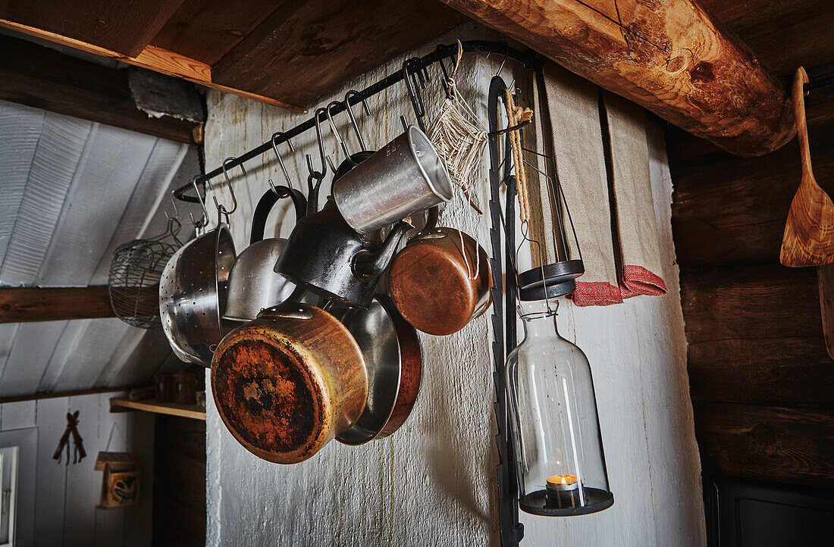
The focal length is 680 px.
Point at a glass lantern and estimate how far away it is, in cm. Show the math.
Location: (555, 423)
Edges: (536, 311), (569, 514)
Size in the image = √((569 - 536)² + (514 - 311)²) = 206 px
Physical size ≈ 23.5 cm
Depth = focal length × physical size / size in the image = 680 × 23.5 / 206 = 77.6 cm
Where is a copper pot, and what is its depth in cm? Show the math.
Location: (290, 382)
Edges: (239, 442), (338, 322)
Size in the image = √((338 - 239)² + (442 - 322)²) = 156 px
Physical size ≈ 17.2 cm
Depth = focal length × physical size / size in the image = 680 × 17.2 / 156 = 75.0 cm
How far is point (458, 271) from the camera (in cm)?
71.4
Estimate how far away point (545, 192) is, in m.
0.84
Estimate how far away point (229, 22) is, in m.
0.94
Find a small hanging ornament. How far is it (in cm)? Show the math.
Location: (459, 135)
Edges: (459, 40), (478, 214)
Size in the image = √((478 - 459)² + (214 - 40)²) = 175 px
Physical size ≈ 20.3 cm
Depth = focal length × physical size / size in the image = 680 × 20.3 / 175 = 78.9 cm
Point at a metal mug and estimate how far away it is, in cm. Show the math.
Location: (393, 183)
Edges: (340, 213), (440, 157)
Size in the image = √((440 - 340)² + (213 - 157)²) = 115 px
Physical size ≈ 12.4 cm
Depth = focal length × physical size / size in the image = 680 × 12.4 / 115 = 73.3 cm
